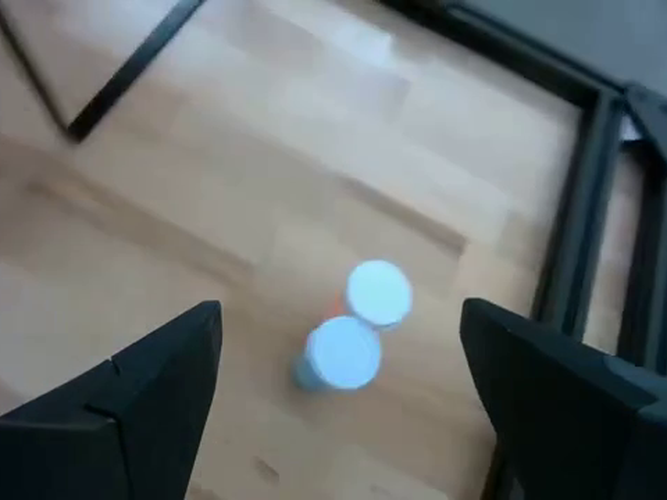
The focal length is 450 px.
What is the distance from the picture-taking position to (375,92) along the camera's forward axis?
0.288 m

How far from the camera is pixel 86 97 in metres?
0.240

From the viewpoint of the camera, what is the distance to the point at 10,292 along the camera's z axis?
198mm

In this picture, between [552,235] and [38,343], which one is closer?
[38,343]

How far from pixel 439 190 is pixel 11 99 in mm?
242

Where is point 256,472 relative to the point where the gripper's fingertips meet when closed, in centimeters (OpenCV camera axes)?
(-3.9, 8.0, 8.7)

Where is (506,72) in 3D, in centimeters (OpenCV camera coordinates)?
(12.1, -12.4, 32.1)

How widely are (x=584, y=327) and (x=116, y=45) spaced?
0.995ft

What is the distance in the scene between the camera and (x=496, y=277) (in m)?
0.260

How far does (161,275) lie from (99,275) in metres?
0.029

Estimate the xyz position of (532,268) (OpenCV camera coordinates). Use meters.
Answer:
(0.115, 0.011, 0.267)

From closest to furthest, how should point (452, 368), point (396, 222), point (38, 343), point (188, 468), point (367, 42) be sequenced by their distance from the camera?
1. point (188, 468)
2. point (38, 343)
3. point (452, 368)
4. point (396, 222)
5. point (367, 42)

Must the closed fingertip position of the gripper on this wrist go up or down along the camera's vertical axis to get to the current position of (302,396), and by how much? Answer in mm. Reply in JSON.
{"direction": "down", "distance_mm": 51}

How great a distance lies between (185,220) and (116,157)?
5.1 centimetres

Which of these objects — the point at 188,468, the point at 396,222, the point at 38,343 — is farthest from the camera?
the point at 396,222

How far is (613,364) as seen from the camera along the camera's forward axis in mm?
74

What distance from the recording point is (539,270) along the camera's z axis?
0.267 meters

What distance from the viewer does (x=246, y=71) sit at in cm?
27.1

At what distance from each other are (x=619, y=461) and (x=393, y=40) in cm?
29.7

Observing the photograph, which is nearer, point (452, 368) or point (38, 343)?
point (38, 343)

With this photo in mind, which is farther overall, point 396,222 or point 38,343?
point 396,222

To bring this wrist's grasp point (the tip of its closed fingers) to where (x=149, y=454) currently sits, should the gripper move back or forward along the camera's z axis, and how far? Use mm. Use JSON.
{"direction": "back", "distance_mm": 42}

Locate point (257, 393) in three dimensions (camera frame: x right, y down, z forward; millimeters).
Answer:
(-35, 67, 209)

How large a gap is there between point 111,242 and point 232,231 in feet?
0.194

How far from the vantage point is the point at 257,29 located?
0.284 metres

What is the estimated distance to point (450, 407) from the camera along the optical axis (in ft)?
0.746

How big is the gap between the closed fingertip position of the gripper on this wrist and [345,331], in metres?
0.058
